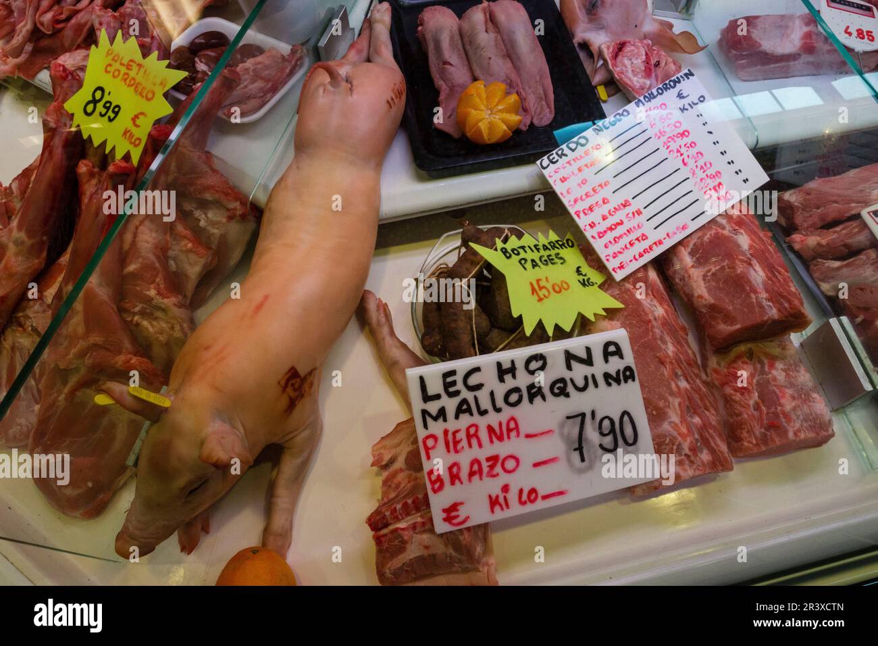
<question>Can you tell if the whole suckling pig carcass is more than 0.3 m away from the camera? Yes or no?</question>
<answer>yes</answer>
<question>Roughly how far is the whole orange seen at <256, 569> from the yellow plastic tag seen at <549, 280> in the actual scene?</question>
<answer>~0.412 m</answer>
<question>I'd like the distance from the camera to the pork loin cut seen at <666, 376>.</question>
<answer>~0.778 m</answer>
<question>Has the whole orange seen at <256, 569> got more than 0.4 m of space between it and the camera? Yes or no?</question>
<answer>yes</answer>
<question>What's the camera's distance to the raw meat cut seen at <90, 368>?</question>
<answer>~0.651 m</answer>
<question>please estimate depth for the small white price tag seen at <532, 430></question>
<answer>~0.716 m</answer>
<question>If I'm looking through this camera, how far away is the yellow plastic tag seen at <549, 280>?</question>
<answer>~0.800 m</answer>
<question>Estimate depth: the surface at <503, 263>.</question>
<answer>~0.796 m</answer>
